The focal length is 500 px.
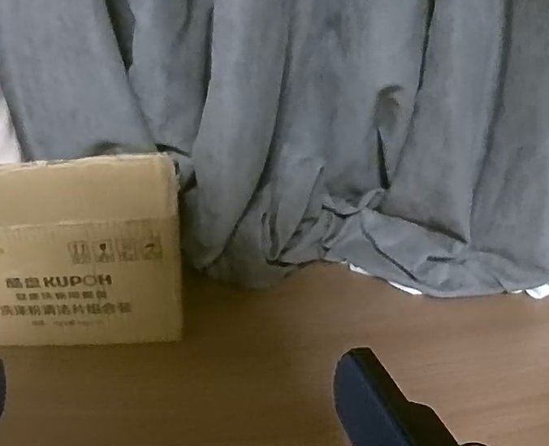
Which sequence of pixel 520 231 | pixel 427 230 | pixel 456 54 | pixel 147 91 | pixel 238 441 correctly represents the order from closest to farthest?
pixel 238 441
pixel 456 54
pixel 147 91
pixel 520 231
pixel 427 230

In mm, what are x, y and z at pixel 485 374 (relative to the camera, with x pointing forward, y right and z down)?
(466, 222, 152)

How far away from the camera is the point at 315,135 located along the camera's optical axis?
1.809ft

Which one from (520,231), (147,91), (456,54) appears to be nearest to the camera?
(456,54)

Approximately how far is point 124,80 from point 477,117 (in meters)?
0.37

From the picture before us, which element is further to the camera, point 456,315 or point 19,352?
point 456,315

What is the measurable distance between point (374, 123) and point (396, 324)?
0.22m

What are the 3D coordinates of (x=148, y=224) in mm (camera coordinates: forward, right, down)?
(416, -107, 2)

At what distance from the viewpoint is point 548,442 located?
15.13 inches

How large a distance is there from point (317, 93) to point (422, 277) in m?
0.25

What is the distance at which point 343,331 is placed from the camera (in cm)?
52.1

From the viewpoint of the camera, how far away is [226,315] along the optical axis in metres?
0.54

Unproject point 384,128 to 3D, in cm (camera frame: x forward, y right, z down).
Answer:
(53.5, 12.3, -10.1)

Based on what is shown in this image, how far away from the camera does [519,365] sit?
0.47m

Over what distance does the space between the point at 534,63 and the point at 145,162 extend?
43.7 cm

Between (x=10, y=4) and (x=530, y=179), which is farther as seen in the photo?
(x=530, y=179)

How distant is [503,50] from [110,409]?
533 millimetres

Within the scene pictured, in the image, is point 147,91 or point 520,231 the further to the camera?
point 520,231

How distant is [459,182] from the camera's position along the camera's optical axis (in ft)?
1.71

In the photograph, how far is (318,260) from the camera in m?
0.64

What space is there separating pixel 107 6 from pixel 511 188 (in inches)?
18.80

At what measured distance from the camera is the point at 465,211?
54.9 centimetres

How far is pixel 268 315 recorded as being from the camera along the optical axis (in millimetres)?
540
